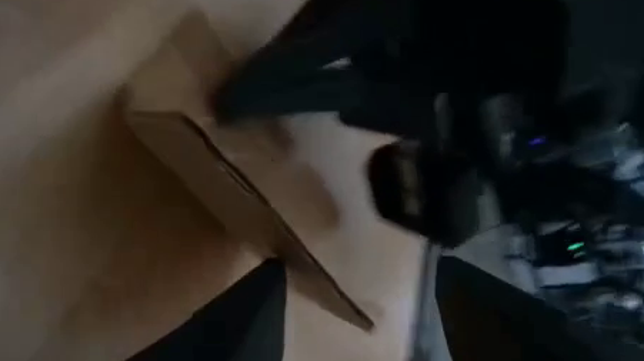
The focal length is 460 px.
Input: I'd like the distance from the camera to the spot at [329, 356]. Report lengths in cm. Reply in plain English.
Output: Depth: 23.3 cm.
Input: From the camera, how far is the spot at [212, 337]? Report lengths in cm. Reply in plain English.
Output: 6.5 cm or so.
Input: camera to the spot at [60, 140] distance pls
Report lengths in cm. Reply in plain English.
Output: I'd estimate 12.9 cm.
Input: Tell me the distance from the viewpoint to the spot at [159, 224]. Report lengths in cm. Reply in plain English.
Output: Approximately 15.3 cm.
